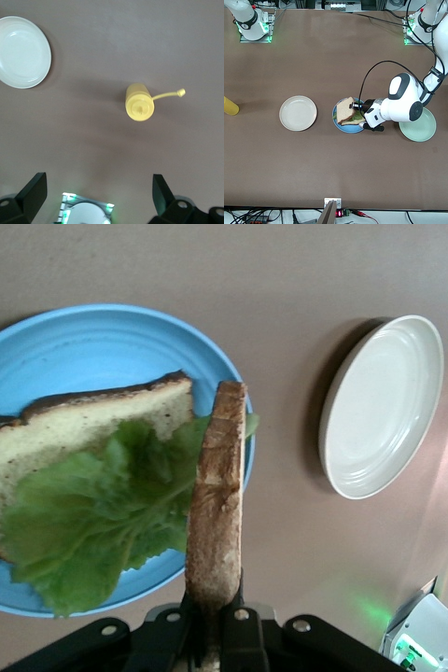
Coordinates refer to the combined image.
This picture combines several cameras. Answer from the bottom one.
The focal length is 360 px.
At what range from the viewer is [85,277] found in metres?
0.197

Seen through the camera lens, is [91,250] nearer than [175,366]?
Yes

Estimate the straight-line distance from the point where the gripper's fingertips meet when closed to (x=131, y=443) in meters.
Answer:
0.099

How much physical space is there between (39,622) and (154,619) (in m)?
0.185

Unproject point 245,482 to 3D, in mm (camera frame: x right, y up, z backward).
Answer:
(17, -26, -278)

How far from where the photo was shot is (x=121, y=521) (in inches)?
8.42

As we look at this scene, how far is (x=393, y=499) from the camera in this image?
514 mm

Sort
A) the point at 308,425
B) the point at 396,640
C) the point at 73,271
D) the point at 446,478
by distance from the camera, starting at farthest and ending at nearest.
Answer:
the point at 396,640 → the point at 446,478 → the point at 308,425 → the point at 73,271

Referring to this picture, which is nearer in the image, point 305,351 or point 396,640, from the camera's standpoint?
point 305,351

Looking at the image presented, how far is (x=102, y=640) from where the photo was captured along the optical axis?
105 mm

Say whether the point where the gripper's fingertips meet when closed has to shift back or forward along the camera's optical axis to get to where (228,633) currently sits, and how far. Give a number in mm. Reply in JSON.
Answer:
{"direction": "back", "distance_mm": 59}

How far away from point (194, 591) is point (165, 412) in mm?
135

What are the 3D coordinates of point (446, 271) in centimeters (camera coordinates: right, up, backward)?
(24.5, 19.5, -38.6)

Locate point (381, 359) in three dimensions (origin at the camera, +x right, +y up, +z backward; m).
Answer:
(0.163, 0.091, -0.367)

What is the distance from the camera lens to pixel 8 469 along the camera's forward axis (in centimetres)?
19.1

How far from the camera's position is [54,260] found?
18.6 cm

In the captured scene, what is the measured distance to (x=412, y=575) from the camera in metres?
0.690

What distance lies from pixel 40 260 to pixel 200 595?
176mm

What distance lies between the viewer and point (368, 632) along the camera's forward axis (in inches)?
26.05

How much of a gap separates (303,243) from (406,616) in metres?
0.771

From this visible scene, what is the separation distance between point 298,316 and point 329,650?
10.03 inches

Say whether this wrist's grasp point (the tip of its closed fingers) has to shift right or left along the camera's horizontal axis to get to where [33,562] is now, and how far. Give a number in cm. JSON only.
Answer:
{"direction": "left", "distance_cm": 10.2}

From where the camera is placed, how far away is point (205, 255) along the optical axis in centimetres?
22.9

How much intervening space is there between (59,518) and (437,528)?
70.7 cm

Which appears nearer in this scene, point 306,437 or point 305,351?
point 305,351

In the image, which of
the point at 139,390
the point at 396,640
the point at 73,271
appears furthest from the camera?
the point at 396,640

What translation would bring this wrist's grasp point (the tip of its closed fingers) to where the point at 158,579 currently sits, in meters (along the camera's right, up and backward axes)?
(-0.045, -0.032, -0.103)
